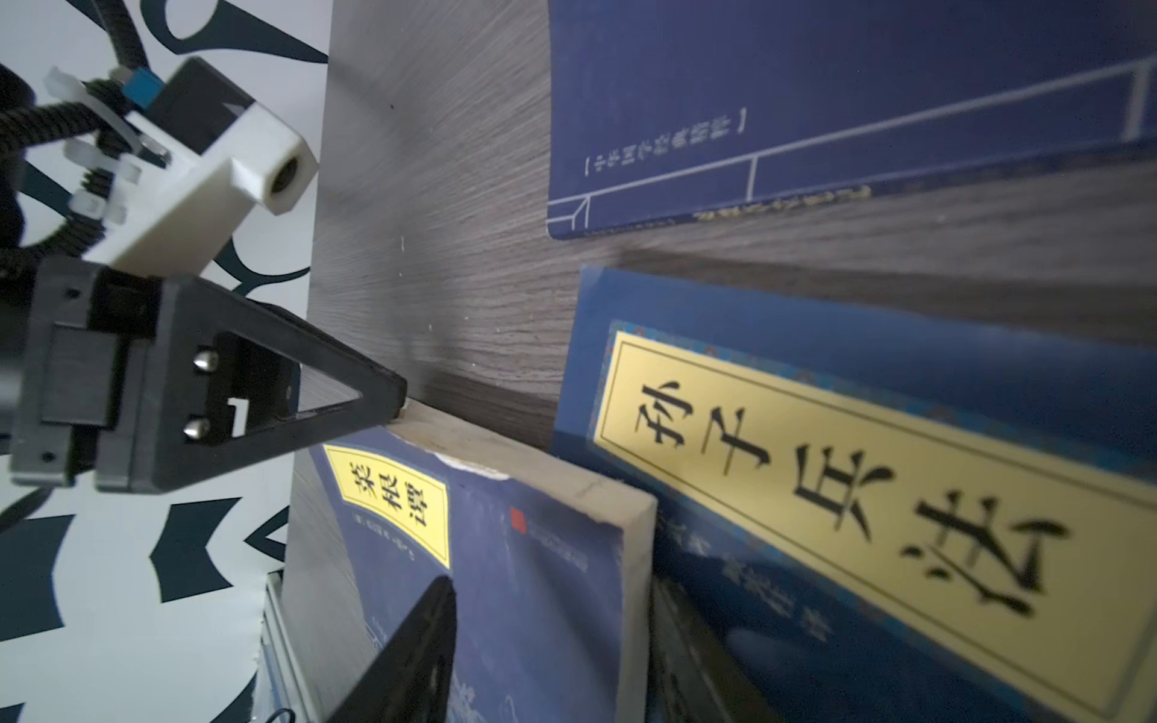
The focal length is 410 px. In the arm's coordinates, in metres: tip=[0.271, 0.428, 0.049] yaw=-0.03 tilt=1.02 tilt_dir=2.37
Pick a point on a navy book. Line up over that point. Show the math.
Navy book: at (745, 106)
Where the gripper would land: (569, 589)
Error right in the image: about 0.043 m
Error up in the image: about 0.103 m
Image right, in the arm's axes = (cos(yaw), sin(yaw)) = (cos(-0.03), sin(-0.03)) = (1.000, -0.030)
Image up, in the arm's axes = (-sin(yaw), cos(yaw)) = (0.030, 1.000)
Move = error right * image right + error up * image up = 0.043 * (1.000, -0.030) + 0.103 * (0.030, 1.000) = (0.046, 0.102) m
Target = tip + move = (0.271, 0.428) + (0.046, 0.102) = (0.317, 0.530) m
Distance to move = sqrt(0.046^2 + 0.102^2) = 0.112 m
Lined up before moving (within 0.02 m)? 0.112 >= 0.02, so no
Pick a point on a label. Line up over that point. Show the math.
Label: at (994, 540)
Where the gripper would land: (569, 589)
Error right in the image: about 0.072 m
Error up in the image: about 0.022 m
Image right, in the arm's axes = (cos(yaw), sin(yaw)) = (cos(-0.03), sin(-0.03)) = (1.000, -0.030)
Image up, in the arm's axes = (-sin(yaw), cos(yaw)) = (0.030, 1.000)
Move = error right * image right + error up * image up = 0.072 * (1.000, -0.030) + 0.022 * (0.030, 1.000) = (0.073, 0.020) m
Target = tip + move = (0.271, 0.428) + (0.073, 0.020) = (0.344, 0.448) m
Distance to move = sqrt(0.073^2 + 0.020^2) = 0.076 m
Lined up before moving (within 0.02 m)? 0.076 >= 0.02, so no
